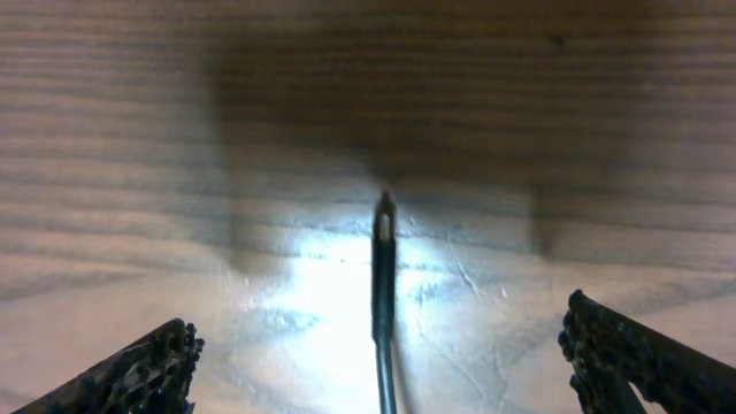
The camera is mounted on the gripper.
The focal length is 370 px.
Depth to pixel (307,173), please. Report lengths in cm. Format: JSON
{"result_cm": 10.9}
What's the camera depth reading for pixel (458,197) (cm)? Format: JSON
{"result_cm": 10.9}
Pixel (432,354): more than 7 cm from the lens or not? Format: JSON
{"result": true}
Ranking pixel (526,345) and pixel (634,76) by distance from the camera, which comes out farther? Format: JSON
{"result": "pixel (526,345)"}
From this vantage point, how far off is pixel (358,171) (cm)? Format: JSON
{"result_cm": 10.8}
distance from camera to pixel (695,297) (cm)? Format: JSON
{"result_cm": 11.4}
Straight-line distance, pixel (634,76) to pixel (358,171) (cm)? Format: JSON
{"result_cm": 7.6}
